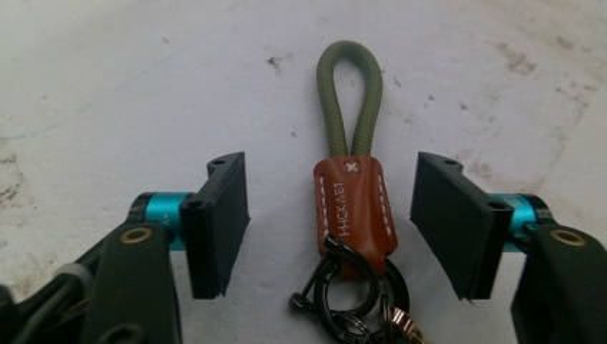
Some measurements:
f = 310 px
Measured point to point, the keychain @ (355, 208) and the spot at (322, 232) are 13 millimeters apart.
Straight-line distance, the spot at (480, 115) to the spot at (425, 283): 79 millimeters.
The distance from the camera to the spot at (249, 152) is 124 millimeters.
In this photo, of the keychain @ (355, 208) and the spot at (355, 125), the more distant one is the spot at (355, 125).
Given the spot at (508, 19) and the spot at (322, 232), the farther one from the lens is the spot at (508, 19).
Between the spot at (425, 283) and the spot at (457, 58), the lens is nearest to the spot at (425, 283).
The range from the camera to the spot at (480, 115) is 133 millimeters.
